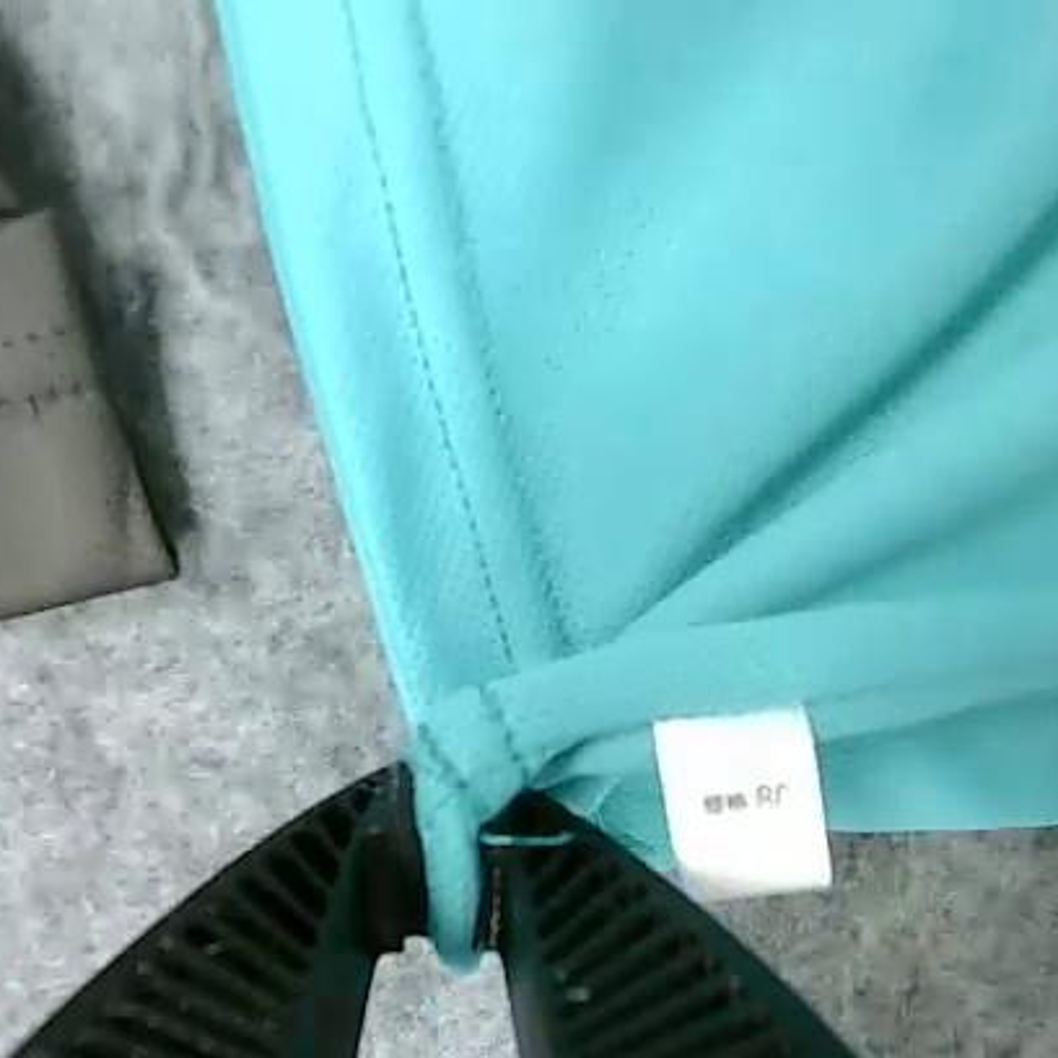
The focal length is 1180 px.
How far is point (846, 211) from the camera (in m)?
0.12
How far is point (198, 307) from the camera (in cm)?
14.1
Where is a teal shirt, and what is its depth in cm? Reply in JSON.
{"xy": [869, 364], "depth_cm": 12.6}
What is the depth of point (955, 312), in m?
0.12
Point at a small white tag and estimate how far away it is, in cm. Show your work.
Position in the image: (737, 776)
Opposite edges: (732, 717), (755, 892)
Apparent size = sqrt((755 - 732)^2 + (892 - 717)^2) = 177 px
Actual size ≈ 1.9 cm
Depth = focal length * actual size / apparent size = 1180 * 1.9 / 177 = 12.7 cm
